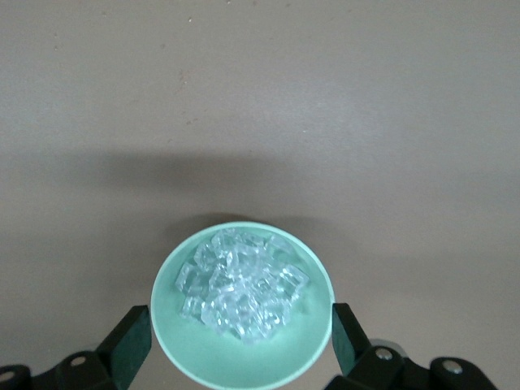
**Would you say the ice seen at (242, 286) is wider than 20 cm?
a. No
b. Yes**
a

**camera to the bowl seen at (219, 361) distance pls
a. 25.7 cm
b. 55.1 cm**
a

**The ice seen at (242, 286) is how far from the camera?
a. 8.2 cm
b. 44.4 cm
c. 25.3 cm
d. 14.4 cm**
c

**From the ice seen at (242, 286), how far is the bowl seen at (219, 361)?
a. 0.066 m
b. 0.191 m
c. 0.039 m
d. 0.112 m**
a

